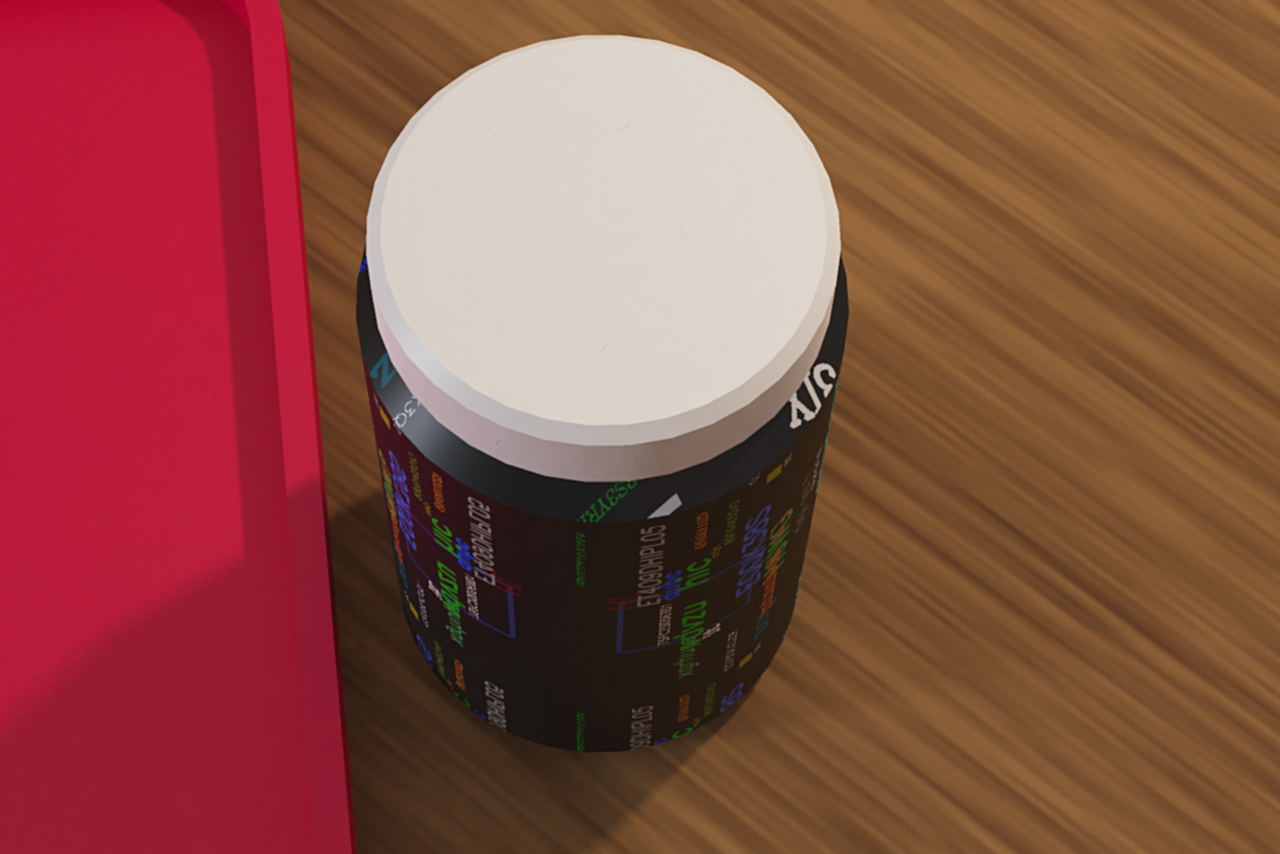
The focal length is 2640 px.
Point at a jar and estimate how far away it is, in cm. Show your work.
Position in the image: (601, 383)
Edge pixels: (362, 355), (828, 429)
Apparent size = √((828 − 362)² + (429 − 355)²) = 472 px
Real size ≈ 6.6 cm
Distance from the camera = focal length × real size / apparent size = 2640 × 6.6 / 472 = 36.9 cm
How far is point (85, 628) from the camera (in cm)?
45.2
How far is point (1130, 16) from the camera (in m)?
0.516
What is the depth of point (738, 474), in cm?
35.9
